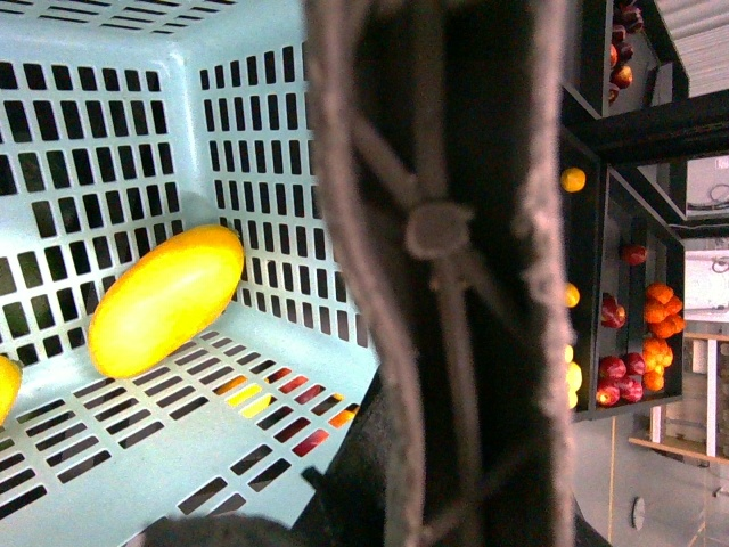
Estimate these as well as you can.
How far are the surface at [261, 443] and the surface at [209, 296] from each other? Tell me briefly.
Roughly 10.3cm.
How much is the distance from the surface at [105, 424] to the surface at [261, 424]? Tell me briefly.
My estimate is 9.1cm.
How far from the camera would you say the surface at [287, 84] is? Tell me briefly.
Roughly 25.7cm from the viewpoint.
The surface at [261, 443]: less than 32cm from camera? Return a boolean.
true
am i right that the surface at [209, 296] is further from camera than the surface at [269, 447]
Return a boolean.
true
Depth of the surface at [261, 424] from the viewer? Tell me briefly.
It's roughly 26.3cm from the lens.
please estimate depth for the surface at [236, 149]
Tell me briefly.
About 29.7cm.
